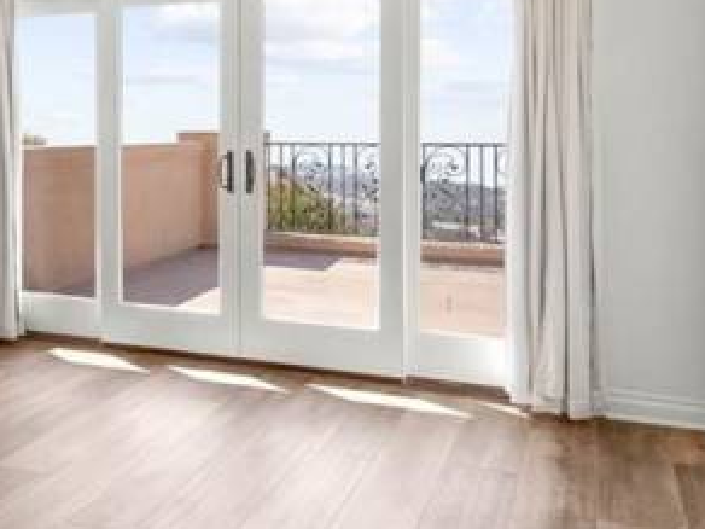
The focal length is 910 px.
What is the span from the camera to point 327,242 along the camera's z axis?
4.82m

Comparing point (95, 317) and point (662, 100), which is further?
point (95, 317)

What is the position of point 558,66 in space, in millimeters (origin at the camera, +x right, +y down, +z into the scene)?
(875, -889, 4283)

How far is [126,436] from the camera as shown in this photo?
12.2 feet

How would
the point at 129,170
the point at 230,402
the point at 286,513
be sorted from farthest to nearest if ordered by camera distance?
the point at 129,170 > the point at 230,402 > the point at 286,513

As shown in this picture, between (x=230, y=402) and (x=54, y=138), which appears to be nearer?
(x=230, y=402)

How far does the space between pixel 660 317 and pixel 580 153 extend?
793mm

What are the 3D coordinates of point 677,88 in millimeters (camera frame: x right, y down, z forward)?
(1345, -774, 4279)

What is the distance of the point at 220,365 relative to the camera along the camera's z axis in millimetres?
4923

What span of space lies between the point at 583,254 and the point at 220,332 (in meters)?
1.89

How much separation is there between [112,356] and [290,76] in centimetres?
184

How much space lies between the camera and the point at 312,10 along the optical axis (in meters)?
4.71

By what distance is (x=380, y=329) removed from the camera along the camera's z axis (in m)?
4.77

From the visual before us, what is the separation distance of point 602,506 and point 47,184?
349cm

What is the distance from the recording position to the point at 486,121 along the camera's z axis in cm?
454

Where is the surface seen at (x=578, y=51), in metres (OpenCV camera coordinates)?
(0.95, -0.94, 4.26)

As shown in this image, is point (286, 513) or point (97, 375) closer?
point (286, 513)

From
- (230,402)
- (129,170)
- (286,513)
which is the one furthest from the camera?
(129,170)

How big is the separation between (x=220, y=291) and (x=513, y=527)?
2.34 meters

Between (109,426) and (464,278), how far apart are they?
188cm

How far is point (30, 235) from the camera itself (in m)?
5.33

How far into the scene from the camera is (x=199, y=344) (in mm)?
5091

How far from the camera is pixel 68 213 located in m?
5.28
